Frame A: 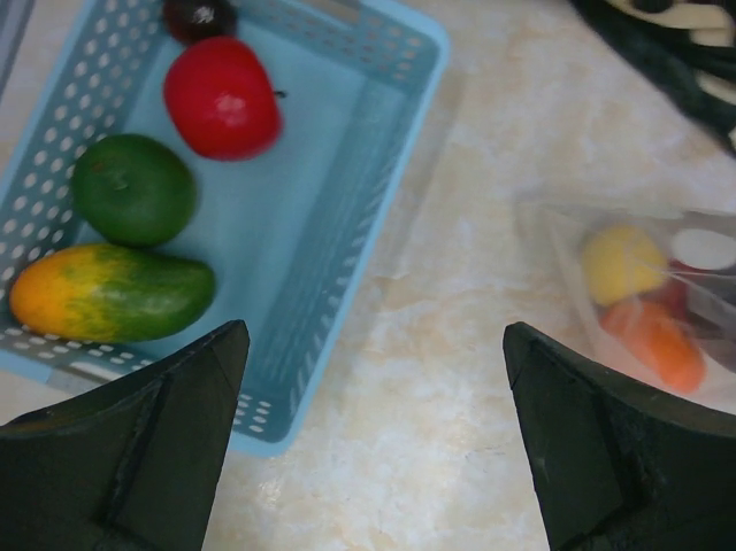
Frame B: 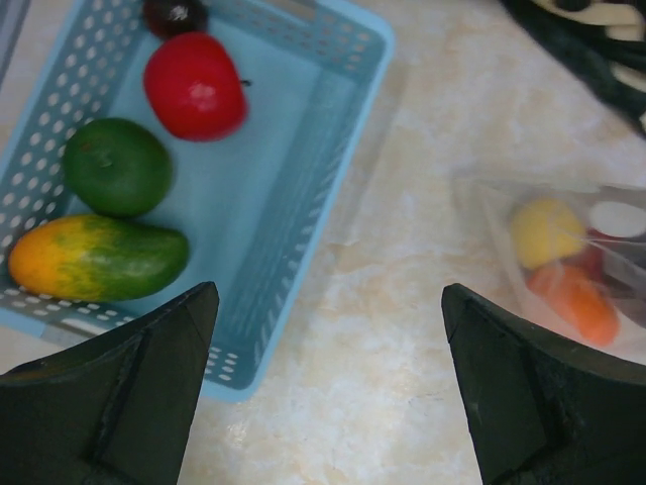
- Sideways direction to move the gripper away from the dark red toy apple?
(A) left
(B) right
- B
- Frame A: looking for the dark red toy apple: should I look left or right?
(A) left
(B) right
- A
